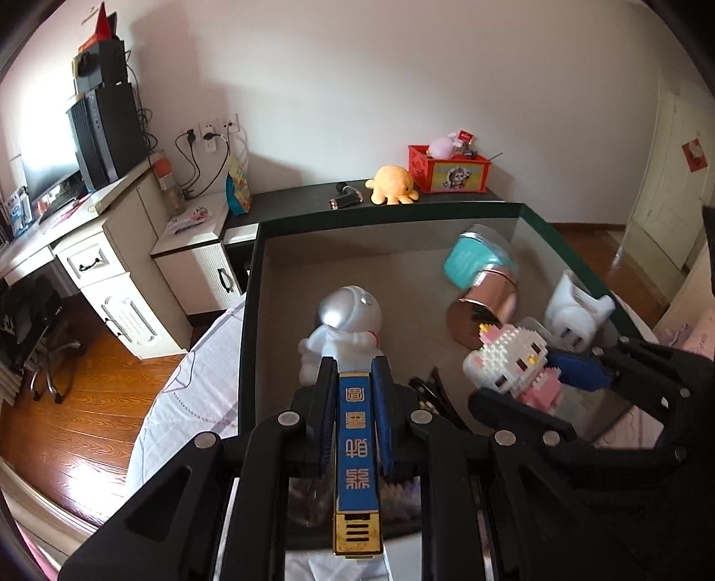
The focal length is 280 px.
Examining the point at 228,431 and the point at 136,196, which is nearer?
the point at 228,431

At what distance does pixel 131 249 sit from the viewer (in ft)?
2.287

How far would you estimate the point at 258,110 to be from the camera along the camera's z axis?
2.926 feet

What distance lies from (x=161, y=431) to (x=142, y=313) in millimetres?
915

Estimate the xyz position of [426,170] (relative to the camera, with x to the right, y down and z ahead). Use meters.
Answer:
(0.311, -0.509, 1.029)

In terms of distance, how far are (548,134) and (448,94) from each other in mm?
756

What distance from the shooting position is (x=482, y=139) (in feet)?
3.732

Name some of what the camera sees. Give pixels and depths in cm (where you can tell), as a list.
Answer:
- open storage box (250,322): 16.1 cm
- desk (90,224)

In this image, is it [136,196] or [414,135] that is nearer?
[136,196]

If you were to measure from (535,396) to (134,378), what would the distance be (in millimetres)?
1376

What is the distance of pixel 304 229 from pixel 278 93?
100.8cm

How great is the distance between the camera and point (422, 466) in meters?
0.064

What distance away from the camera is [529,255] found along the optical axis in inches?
10.20

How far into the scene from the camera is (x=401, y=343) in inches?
7.78

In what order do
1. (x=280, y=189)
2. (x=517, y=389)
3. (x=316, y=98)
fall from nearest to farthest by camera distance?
(x=517, y=389) → (x=316, y=98) → (x=280, y=189)

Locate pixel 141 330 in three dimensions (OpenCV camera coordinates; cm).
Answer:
(-83.6, 14.3, 85.8)

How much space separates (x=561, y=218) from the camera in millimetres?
1600

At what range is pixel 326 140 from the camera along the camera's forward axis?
105.1 cm
